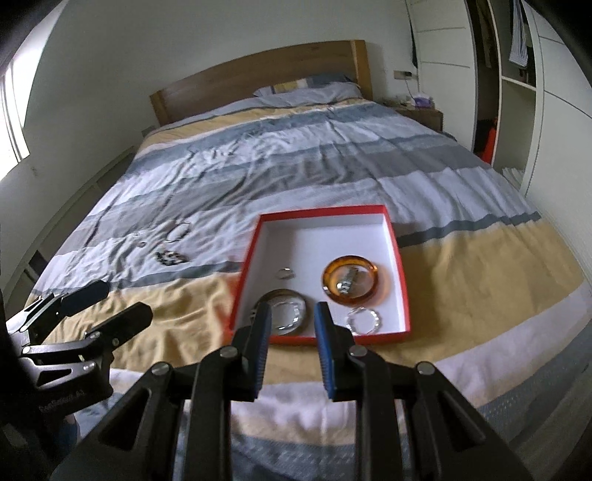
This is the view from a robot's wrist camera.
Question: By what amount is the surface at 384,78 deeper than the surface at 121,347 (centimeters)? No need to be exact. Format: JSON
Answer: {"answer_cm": 115}

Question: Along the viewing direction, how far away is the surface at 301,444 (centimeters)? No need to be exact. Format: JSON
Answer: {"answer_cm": 15}

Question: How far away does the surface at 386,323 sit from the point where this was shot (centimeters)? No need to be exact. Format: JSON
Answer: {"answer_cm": 25}

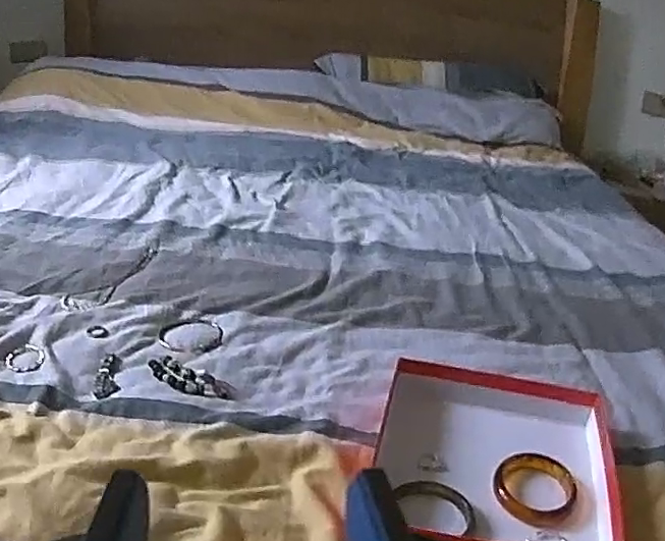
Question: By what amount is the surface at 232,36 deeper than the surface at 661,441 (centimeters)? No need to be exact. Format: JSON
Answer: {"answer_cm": 145}

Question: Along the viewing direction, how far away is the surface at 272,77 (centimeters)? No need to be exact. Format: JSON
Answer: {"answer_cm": 180}

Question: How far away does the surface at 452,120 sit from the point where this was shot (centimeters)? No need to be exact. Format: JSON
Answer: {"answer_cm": 178}

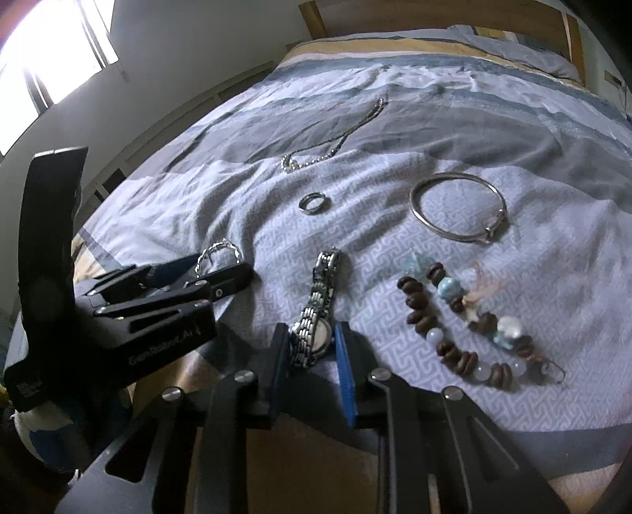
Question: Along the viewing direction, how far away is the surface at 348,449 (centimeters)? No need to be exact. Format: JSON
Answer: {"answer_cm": 8}

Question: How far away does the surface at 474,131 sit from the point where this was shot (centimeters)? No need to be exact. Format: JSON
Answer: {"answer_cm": 18}

